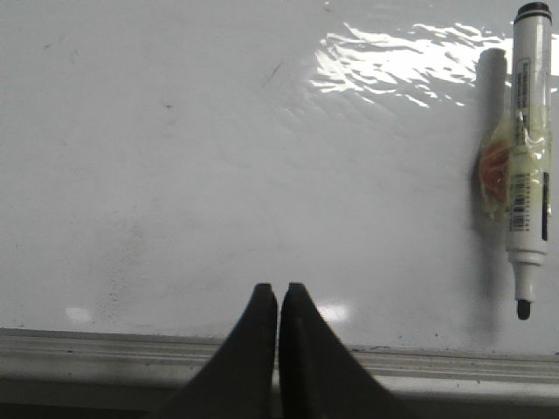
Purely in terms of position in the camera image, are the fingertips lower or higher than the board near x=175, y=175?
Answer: lower
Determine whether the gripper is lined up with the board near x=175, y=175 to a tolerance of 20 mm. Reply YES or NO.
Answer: NO
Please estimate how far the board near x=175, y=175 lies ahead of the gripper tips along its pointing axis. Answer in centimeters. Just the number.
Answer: 9.9
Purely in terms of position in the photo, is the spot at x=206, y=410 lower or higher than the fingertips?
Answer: lower
